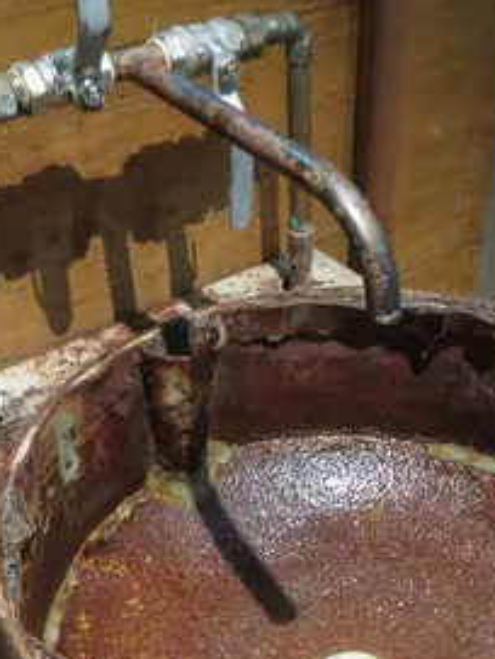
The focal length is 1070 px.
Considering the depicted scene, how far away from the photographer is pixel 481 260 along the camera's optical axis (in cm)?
125

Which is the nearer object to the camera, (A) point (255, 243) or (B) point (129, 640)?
(B) point (129, 640)

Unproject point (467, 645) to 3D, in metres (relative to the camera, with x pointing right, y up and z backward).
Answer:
(0.17, -0.24, -0.80)

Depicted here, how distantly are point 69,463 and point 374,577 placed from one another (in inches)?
10.5

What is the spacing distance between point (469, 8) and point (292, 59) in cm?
27

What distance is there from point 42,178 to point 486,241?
0.58 metres

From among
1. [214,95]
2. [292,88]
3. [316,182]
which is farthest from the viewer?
[292,88]

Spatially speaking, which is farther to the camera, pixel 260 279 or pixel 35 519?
pixel 260 279

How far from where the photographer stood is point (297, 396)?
2.98 ft

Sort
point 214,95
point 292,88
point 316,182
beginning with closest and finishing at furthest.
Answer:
point 316,182
point 214,95
point 292,88

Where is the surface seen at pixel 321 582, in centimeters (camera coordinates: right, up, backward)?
(6, -21, -85)

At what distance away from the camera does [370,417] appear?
0.92 meters

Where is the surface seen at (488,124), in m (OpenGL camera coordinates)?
(0.26, 0.22, -1.15)

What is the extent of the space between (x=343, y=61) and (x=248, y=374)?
32 centimetres

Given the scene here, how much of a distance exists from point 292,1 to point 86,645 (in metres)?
0.56

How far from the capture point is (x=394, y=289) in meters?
0.59

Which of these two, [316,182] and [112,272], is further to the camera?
[112,272]

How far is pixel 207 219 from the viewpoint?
97 cm

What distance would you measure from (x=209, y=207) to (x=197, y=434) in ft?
0.71

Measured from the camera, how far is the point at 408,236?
3.74ft

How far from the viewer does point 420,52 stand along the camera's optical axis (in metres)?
1.03

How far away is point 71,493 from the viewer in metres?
0.79

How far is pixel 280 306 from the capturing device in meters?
0.84
